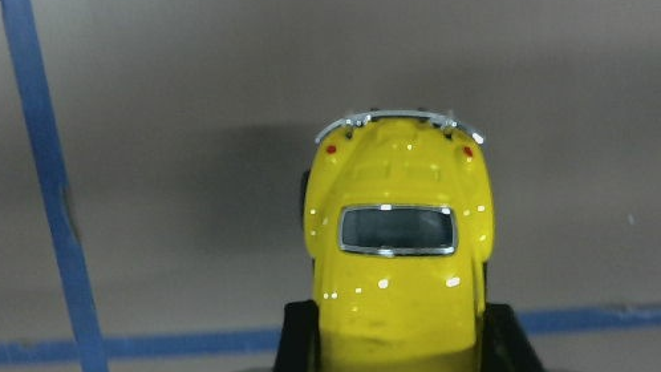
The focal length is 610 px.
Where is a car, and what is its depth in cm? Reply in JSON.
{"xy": [400, 221], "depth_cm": 13.5}
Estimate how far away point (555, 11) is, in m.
0.19
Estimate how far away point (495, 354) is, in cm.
12.7
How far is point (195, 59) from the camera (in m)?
0.20
